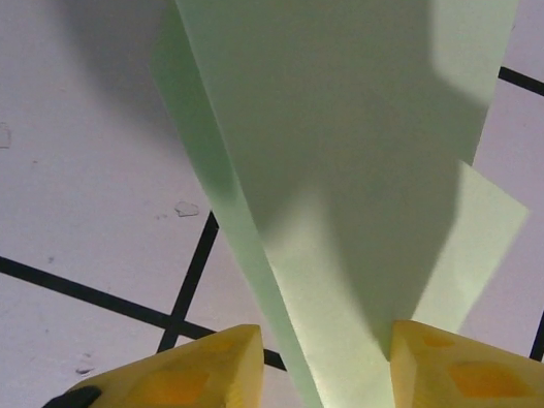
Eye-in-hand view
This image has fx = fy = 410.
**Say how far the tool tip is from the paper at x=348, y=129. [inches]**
2 inches

